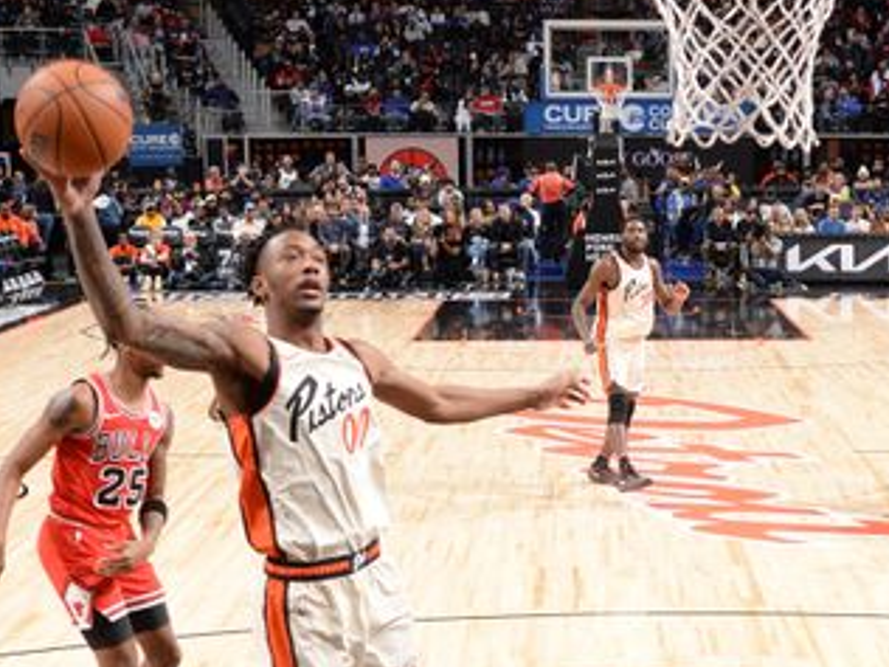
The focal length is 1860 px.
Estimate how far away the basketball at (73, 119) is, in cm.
386.7
